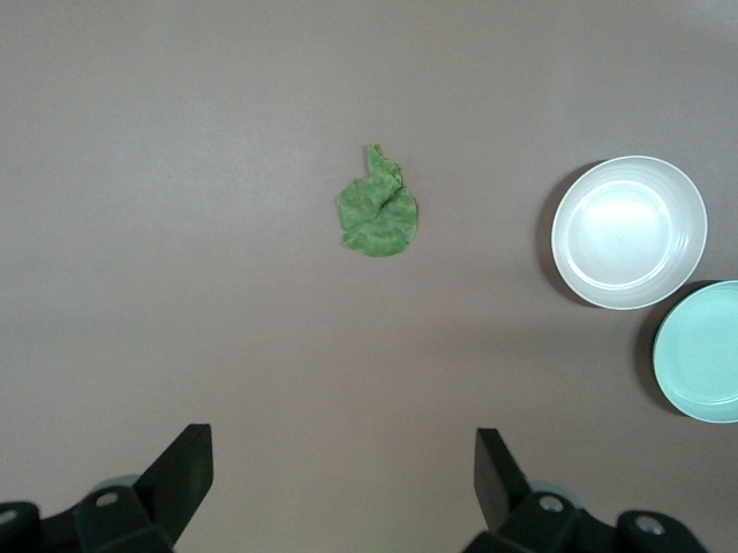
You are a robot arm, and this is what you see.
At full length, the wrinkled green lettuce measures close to 14.5 cm.
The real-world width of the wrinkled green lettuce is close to 9.9 cm.
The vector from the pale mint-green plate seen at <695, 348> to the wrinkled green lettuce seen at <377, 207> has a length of 47.5 cm.
